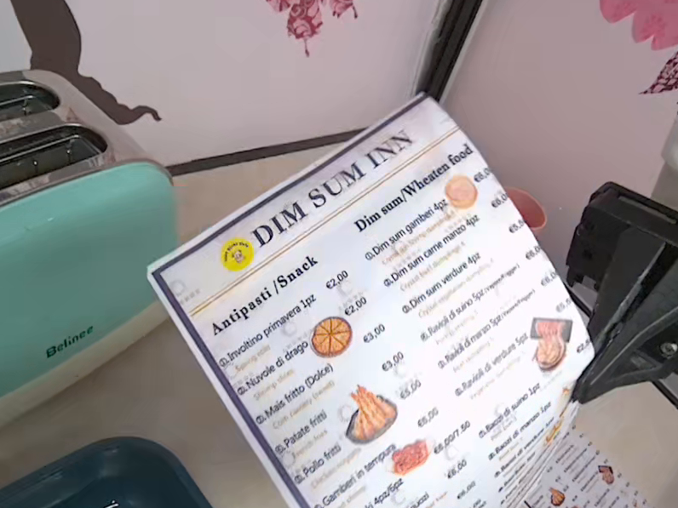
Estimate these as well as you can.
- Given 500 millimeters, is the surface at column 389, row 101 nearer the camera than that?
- No.
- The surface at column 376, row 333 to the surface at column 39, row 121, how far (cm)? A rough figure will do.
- Approx. 37 centimeters.
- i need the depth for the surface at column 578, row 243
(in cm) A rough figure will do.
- Approx. 31 centimeters.
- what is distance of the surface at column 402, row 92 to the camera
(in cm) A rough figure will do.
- Approx. 103 centimeters.
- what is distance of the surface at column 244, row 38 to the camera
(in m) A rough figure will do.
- Approx. 0.77 meters.
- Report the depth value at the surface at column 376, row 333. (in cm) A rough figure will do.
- Approx. 22 centimeters.
